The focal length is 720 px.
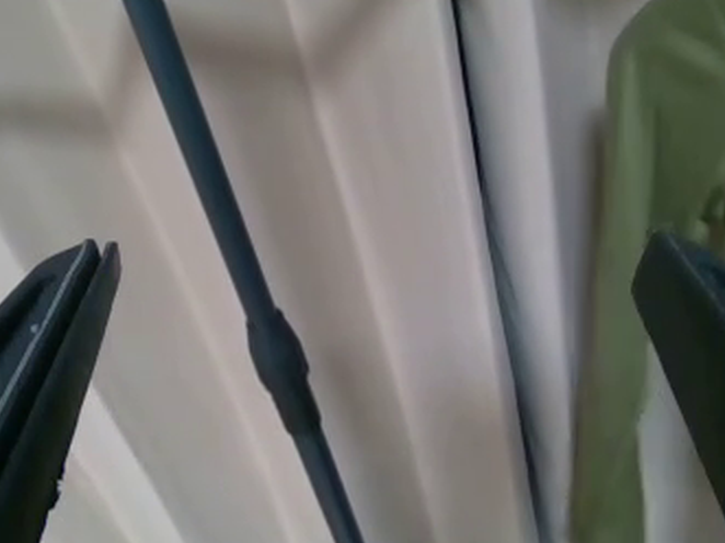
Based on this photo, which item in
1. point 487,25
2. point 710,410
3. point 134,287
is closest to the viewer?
point 710,410

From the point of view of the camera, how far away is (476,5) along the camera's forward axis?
521mm

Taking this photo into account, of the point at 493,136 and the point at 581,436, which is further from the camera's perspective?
the point at 581,436

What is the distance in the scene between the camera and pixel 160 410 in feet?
2.408

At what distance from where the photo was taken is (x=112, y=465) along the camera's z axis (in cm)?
76.8

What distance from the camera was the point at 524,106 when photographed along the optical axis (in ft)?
1.847

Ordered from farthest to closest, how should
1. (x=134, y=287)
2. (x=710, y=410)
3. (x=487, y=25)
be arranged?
(x=134, y=287) > (x=487, y=25) > (x=710, y=410)

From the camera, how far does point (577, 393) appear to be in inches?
29.55

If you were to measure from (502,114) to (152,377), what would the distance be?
41.9cm

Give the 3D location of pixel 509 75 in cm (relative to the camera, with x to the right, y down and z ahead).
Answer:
(10.8, -14.7, 54.9)

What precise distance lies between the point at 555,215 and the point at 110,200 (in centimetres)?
38.3

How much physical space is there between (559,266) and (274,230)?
0.258 m

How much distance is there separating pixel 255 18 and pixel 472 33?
0.161 m

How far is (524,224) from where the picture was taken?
2.073ft

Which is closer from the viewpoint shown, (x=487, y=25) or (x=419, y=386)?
(x=487, y=25)

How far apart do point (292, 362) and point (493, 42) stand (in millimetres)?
276

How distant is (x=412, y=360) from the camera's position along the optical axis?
75.3cm

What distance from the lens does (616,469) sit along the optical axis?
778mm

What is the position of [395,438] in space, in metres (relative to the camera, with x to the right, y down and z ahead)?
(0.036, 0.195, 0.830)

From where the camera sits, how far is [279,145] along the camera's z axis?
1.908ft

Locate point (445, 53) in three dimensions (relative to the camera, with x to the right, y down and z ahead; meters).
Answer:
(0.060, -0.160, 0.536)

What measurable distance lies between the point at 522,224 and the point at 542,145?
0.078 metres
